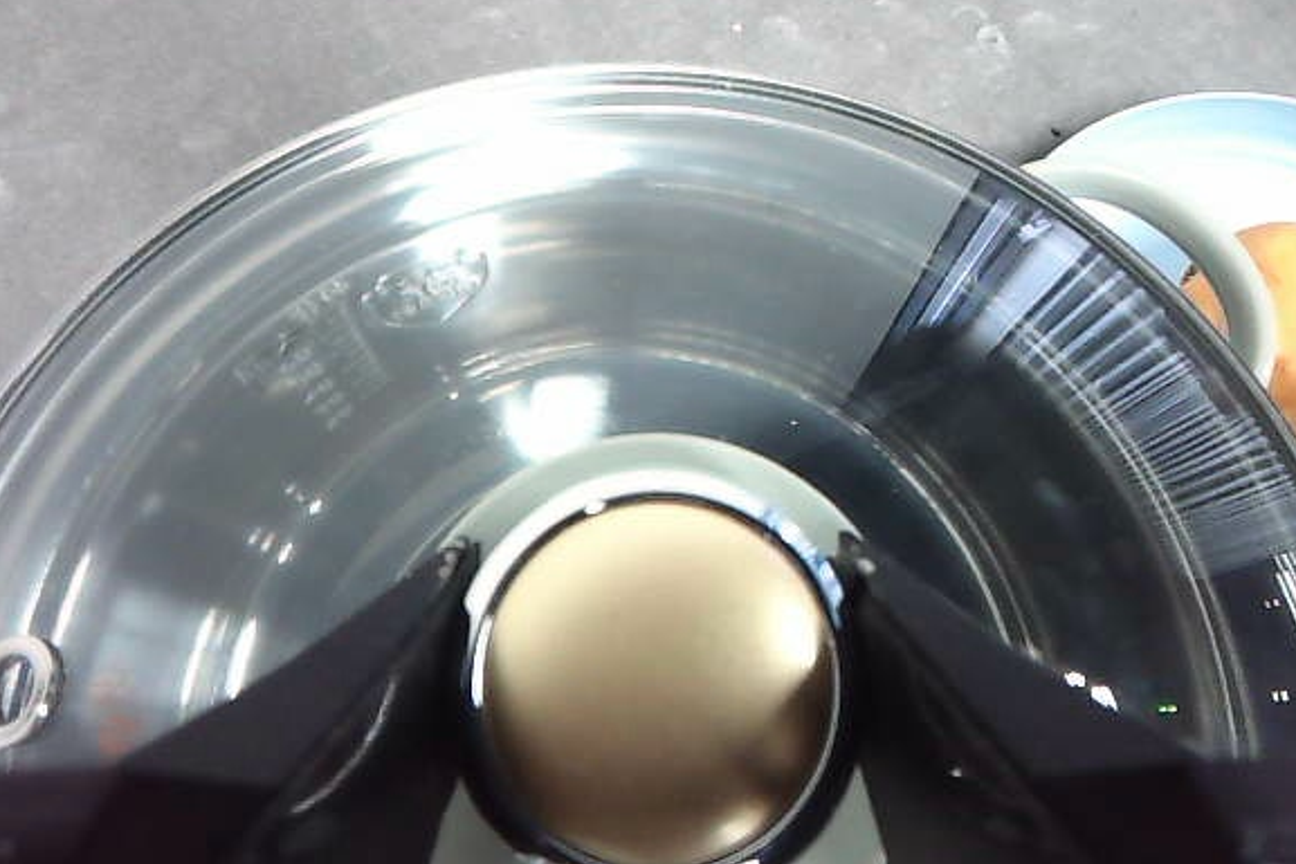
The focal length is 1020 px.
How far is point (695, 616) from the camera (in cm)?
10.4
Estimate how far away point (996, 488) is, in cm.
18.8
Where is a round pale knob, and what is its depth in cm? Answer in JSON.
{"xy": [661, 676], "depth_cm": 10.3}
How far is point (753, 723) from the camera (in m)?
0.10
